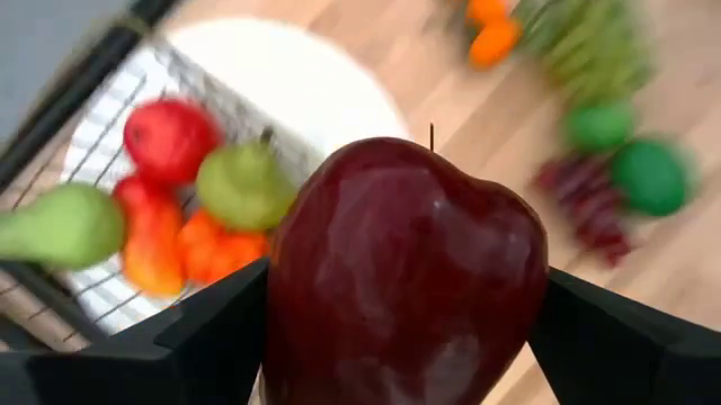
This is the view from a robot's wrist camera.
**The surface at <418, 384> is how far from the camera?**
It's about 7.5 centimeters away.

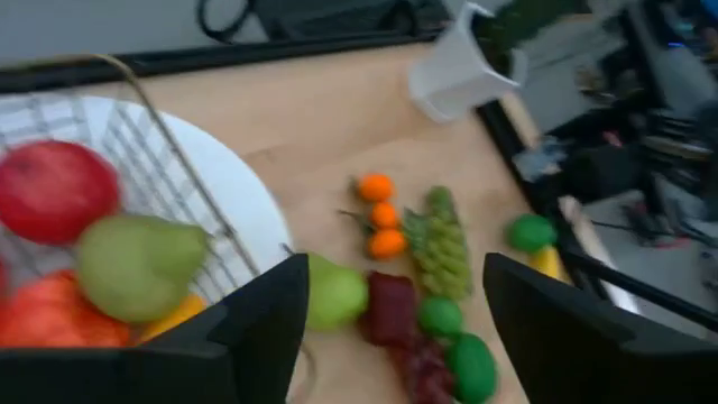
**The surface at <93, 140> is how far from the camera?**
It's about 33.6 centimeters away.

